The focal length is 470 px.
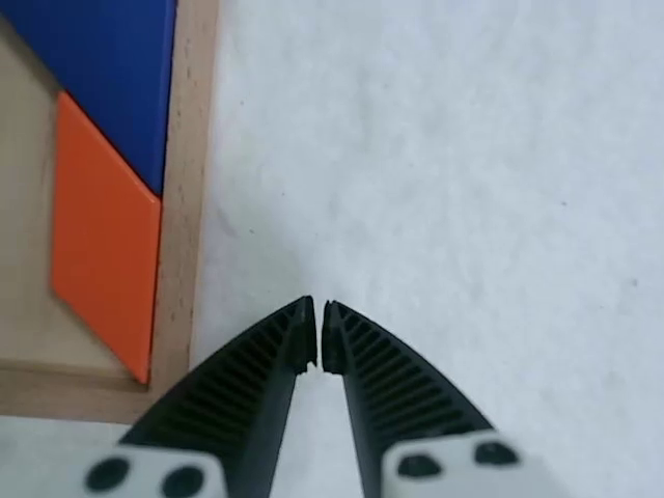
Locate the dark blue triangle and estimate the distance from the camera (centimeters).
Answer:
[104,73], 11.2 centimeters

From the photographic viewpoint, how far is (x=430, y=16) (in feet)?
0.419

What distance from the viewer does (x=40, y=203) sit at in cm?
12.1

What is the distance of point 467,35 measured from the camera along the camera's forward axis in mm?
129

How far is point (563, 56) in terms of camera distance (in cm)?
13.3

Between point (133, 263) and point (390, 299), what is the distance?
0.228 feet

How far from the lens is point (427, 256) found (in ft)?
0.443

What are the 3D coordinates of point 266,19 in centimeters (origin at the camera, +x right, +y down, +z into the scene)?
(-2.0, -6.0, 12.3)

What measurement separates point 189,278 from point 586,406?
124 millimetres

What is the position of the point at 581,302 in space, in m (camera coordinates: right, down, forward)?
(0.072, 0.016, 0.142)

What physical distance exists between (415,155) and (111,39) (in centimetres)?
8.1

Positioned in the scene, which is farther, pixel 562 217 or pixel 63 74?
pixel 562 217

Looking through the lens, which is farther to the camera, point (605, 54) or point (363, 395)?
point (605, 54)

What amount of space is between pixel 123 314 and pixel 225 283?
0.026m

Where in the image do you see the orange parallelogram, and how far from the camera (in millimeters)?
(104, 249), 117 millimeters

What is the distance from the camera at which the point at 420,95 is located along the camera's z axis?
0.130 meters

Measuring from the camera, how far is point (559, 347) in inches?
5.61

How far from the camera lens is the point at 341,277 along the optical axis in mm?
133

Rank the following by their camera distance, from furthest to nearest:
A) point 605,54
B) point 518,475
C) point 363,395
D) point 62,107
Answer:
point 605,54
point 62,107
point 363,395
point 518,475
